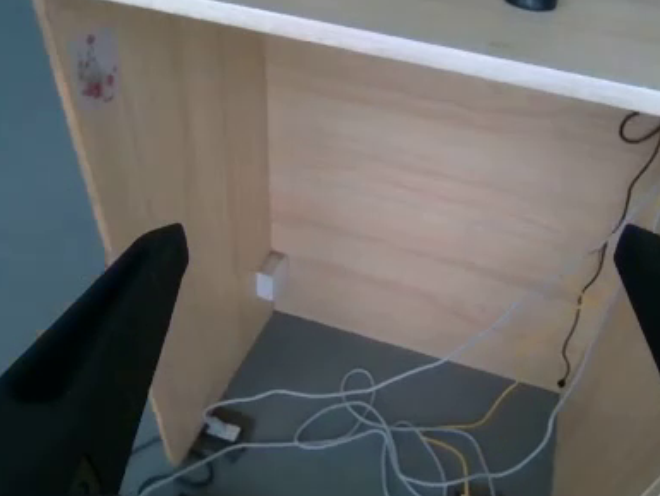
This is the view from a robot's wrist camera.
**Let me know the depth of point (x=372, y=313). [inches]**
Around 51 inches.

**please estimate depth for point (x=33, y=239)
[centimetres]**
I'd estimate 152 centimetres.

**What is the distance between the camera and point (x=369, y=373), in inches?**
50 inches from the camera.

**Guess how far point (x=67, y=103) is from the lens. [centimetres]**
Estimated at 63 centimetres.

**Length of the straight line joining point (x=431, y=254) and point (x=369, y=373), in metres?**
The distance is about 0.32 metres.

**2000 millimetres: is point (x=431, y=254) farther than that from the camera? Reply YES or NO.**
NO

